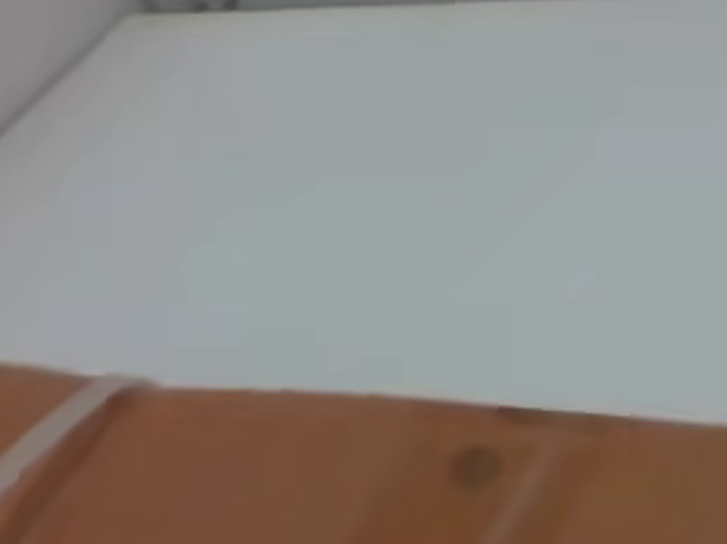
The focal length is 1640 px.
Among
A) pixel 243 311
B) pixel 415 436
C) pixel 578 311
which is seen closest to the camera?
pixel 415 436

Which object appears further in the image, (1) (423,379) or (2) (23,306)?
(2) (23,306)

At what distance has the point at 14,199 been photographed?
895 millimetres

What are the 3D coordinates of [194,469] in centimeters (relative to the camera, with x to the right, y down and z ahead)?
(-5.6, 6.6, 54.6)

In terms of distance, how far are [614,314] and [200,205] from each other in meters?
0.26

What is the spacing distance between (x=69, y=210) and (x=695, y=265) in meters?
0.37

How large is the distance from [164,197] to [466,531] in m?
0.39

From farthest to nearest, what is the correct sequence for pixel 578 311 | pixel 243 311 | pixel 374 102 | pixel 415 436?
1. pixel 374 102
2. pixel 243 311
3. pixel 578 311
4. pixel 415 436

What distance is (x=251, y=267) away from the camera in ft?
2.42

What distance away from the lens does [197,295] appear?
2.416 ft

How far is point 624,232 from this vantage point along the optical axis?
0.65 m

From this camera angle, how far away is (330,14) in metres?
0.92

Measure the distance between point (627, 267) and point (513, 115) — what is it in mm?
144

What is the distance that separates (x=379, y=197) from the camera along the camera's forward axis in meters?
0.74

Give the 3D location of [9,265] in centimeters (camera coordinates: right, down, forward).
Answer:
(-18.1, -0.3, 83.5)

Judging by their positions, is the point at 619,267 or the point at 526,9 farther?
the point at 526,9

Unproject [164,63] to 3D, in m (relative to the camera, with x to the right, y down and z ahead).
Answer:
(-0.116, -0.122, 0.957)

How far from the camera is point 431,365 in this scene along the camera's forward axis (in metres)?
0.63

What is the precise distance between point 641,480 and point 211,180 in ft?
1.32

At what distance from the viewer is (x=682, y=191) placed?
0.65m

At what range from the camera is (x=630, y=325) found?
0.60 m

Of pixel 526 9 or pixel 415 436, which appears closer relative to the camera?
pixel 415 436

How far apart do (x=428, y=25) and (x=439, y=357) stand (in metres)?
0.28
